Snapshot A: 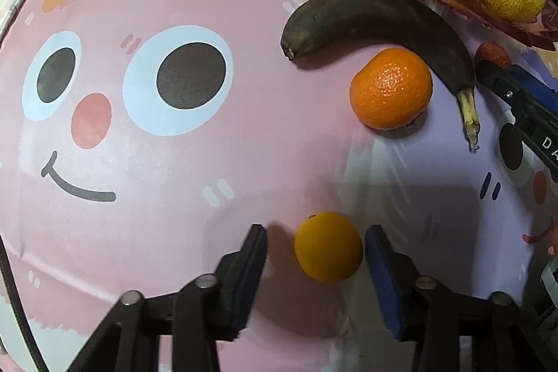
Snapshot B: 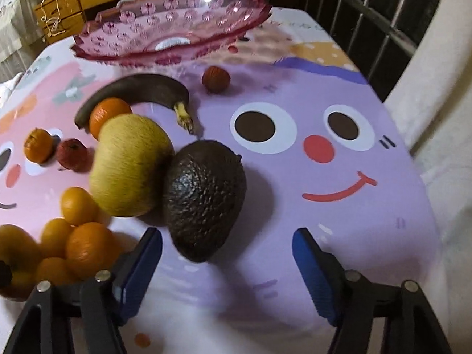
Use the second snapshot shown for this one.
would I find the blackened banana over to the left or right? Left
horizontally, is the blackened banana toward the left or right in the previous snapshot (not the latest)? Right
